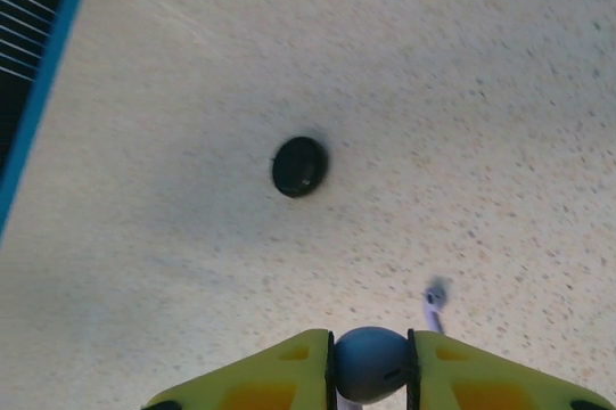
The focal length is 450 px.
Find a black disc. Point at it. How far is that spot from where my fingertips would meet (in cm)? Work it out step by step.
Where the fingertips would meet: at (372, 354), depth: about 9.3 cm
Black disc: at (300, 162), depth: about 34.4 cm
Ahead = object depth - fingertip depth = 34.4 - 9.3 = 25.1 cm
Right of the fingertips: about -5.2 cm
Down from the fingertips: about -5.5 cm
Straight-line distance = sqrt(ahead^2 + right^2 + down^2) = sqrt(25.1^2 + (-5.2)^2 + (-5.5)^2) = 26.2 cm
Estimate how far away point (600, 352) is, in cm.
23.6
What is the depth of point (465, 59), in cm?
31.7
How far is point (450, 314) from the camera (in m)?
0.279
